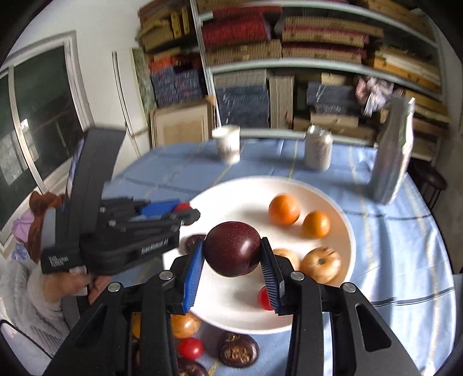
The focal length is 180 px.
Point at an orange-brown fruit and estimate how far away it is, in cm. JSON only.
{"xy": [283, 208], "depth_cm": 24.1}
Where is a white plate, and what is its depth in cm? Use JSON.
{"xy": [225, 303], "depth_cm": 18.1}
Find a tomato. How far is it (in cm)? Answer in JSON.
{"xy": [262, 296], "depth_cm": 16.2}
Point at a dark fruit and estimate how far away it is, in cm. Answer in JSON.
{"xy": [232, 244], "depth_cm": 10.4}
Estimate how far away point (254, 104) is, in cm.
115.8
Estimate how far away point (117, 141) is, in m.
0.097
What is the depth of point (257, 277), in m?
0.206
